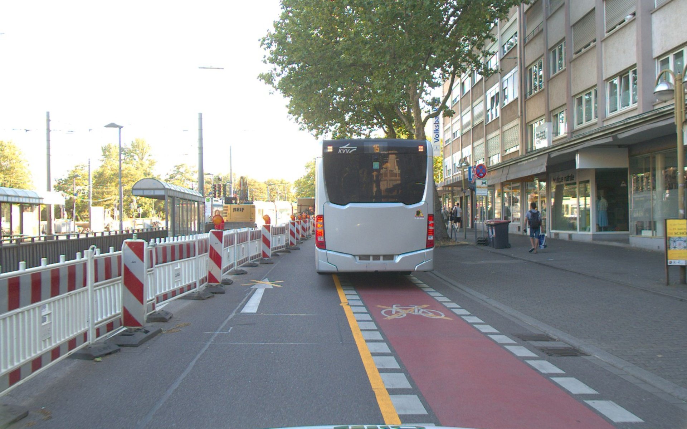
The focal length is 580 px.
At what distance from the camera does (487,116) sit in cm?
3890

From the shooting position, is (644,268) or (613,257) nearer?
(644,268)

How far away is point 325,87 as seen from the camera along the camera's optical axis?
25.0m

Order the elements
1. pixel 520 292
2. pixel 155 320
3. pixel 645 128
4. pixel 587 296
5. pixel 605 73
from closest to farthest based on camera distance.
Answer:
pixel 155 320, pixel 587 296, pixel 520 292, pixel 645 128, pixel 605 73

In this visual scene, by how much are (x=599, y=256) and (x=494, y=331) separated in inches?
422

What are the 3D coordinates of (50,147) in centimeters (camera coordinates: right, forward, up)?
(-2020, 3906, 411)

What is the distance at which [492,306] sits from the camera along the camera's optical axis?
10099 mm

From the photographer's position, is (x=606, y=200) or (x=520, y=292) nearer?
(x=520, y=292)

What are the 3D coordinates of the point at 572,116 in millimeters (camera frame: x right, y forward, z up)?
(9336, 24140, 3778)

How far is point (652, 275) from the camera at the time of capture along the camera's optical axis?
1290cm

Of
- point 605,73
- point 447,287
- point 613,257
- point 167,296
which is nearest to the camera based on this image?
point 167,296

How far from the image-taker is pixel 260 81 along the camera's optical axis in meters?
24.9

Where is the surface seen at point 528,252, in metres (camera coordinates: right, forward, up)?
(6.20, 20.02, -1.36)

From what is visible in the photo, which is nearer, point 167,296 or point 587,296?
point 167,296

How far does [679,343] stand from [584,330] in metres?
1.18

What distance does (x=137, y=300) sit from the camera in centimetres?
708

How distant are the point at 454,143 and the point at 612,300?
40089mm

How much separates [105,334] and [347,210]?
5.84m

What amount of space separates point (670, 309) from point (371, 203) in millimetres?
5482

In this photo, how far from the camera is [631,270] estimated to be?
13844 mm

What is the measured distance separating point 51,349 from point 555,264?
44.4 feet

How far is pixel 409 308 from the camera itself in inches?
380

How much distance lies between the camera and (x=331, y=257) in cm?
1158
